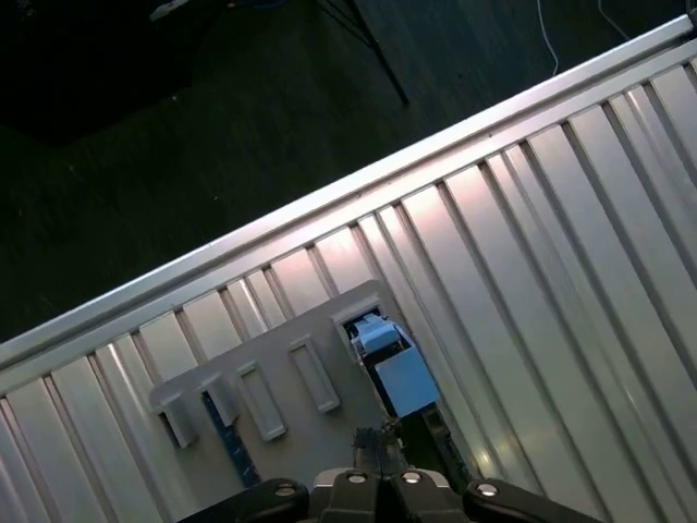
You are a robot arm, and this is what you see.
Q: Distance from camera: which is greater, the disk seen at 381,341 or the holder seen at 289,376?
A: the holder
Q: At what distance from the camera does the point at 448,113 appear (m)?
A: 1.188 metres
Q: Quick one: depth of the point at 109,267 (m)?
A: 1.152 metres
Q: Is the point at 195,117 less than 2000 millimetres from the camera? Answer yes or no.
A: yes
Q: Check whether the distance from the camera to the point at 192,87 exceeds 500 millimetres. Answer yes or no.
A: yes
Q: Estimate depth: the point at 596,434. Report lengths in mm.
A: 350 millimetres
